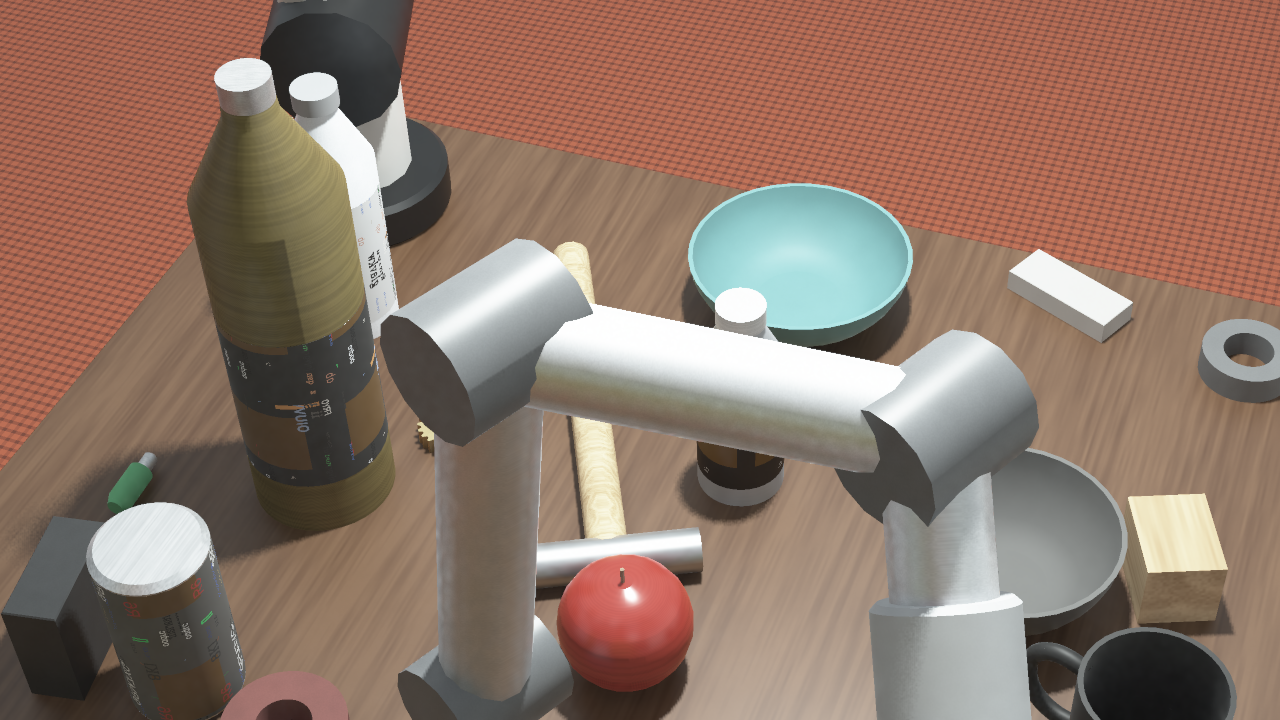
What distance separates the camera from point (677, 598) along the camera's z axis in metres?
1.131

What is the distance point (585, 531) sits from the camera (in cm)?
122.7

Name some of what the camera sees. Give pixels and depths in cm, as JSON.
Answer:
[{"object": "bowl", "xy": [804, 259], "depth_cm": 141.6}, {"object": "bottle", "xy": [290, 309], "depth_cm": 113.1}]

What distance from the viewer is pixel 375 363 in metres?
1.217

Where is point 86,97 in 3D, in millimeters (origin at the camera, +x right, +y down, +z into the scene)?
(-794, -377, 2926)

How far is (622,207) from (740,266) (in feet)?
0.377

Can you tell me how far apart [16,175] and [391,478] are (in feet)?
5.606

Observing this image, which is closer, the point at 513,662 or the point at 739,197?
the point at 513,662

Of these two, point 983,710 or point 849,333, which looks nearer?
point 983,710

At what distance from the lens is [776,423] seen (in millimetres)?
817

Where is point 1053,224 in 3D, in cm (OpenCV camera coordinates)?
(53.7, -17.6, 264.9)

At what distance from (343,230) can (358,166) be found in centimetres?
17.1

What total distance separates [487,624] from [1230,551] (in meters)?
0.507

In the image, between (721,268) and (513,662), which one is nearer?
(513,662)

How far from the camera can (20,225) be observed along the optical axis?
272.1 cm

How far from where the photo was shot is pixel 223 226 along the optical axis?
1.097m

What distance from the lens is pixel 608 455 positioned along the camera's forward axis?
126.2 centimetres

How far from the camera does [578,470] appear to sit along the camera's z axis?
4.144ft
